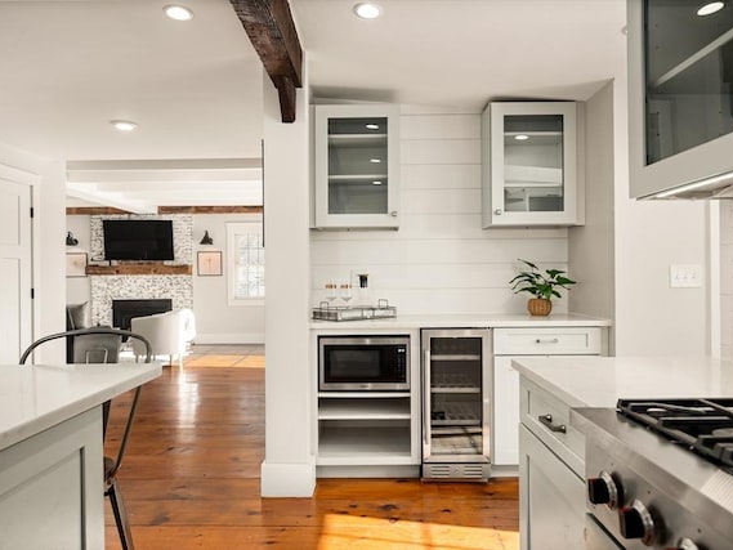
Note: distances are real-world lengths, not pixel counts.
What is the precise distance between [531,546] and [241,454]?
250cm

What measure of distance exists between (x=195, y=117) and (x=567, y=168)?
271 centimetres

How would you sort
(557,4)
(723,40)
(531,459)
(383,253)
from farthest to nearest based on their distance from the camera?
(383,253) > (557,4) > (531,459) > (723,40)

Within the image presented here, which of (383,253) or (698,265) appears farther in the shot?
(383,253)

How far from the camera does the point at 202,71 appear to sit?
3284 mm

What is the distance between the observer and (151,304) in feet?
33.9

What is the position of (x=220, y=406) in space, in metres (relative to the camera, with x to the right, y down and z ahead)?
(-1.33, 1.20, 5.20)

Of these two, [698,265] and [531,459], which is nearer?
[531,459]

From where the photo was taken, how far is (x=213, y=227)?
413 inches

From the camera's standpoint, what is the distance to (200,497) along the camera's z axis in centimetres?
303

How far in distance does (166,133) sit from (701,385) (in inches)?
175

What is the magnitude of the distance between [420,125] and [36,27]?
2215mm

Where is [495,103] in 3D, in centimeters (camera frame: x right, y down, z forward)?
(79, -105, 348)

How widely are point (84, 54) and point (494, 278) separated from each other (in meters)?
2.74

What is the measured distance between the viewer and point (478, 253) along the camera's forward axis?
378 centimetres

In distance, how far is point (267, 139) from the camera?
2982 mm

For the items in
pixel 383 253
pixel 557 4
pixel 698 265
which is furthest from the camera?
pixel 383 253

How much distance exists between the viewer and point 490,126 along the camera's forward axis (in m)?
3.50

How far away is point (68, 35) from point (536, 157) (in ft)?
8.67

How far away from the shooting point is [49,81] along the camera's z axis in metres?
3.43

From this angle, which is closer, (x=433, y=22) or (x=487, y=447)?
(x=433, y=22)

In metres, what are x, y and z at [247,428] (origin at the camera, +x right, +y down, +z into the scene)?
(-0.92, 1.19, 4.41)

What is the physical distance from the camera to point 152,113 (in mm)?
4177
